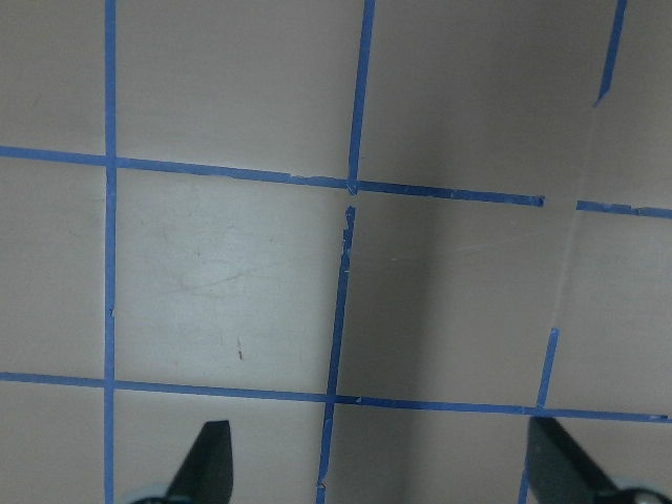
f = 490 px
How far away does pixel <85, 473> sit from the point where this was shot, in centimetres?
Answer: 54.5 cm
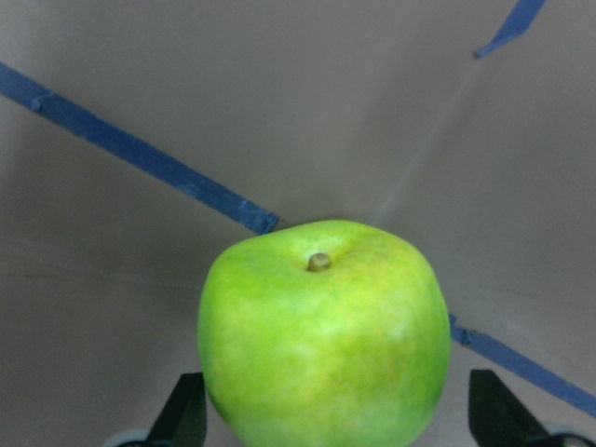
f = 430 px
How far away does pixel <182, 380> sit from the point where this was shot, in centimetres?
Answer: 13.8 cm
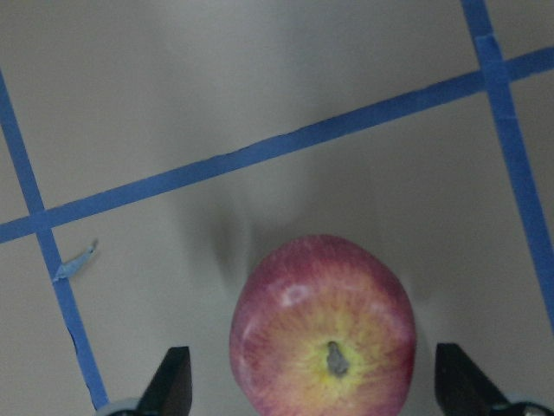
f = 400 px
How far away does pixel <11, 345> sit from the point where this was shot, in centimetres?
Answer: 21.7 cm
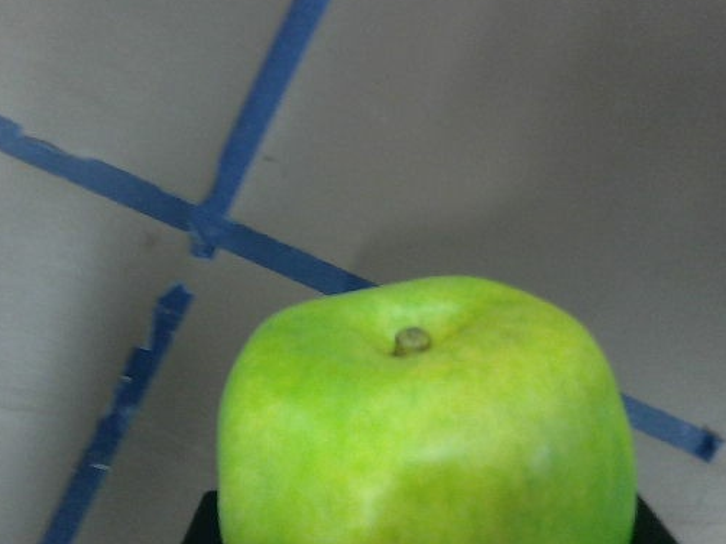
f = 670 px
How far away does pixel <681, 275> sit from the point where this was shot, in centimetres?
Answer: 22.8 cm
